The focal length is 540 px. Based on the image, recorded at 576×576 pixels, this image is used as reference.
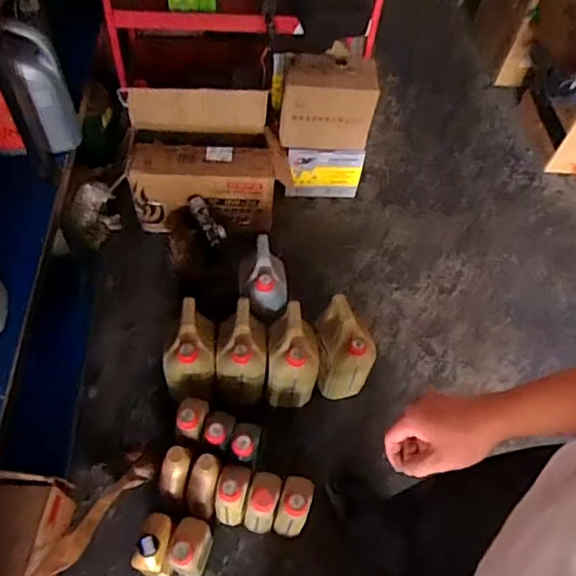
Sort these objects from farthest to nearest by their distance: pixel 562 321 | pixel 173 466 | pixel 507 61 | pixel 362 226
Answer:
1. pixel 507 61
2. pixel 362 226
3. pixel 562 321
4. pixel 173 466

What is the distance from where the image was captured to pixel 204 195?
1620 millimetres

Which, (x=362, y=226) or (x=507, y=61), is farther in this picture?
(x=507, y=61)

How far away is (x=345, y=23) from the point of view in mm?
1593

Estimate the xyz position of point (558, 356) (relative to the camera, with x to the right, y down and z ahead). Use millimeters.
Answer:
(818, 208, 1631)

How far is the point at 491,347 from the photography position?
5.311 ft

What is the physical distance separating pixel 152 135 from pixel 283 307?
2.511 feet

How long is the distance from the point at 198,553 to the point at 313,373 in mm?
461

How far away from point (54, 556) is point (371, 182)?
149.6 centimetres

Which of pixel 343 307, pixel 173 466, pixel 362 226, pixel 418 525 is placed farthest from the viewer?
pixel 362 226

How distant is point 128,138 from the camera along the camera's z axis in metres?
1.735

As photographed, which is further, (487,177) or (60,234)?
(487,177)

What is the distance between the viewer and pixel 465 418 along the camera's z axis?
51.7 cm

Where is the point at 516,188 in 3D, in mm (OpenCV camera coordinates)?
(848, -368, 2002)

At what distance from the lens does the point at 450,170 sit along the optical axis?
6.865 feet

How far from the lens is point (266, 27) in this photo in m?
1.615

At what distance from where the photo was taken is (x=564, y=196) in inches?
78.87

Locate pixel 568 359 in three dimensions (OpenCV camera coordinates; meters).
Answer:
(0.849, 0.216, 1.630)

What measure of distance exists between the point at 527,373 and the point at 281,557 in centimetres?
88.6

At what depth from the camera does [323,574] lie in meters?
1.263

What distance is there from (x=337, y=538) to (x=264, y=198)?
984mm

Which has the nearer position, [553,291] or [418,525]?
[418,525]

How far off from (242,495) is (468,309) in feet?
3.128
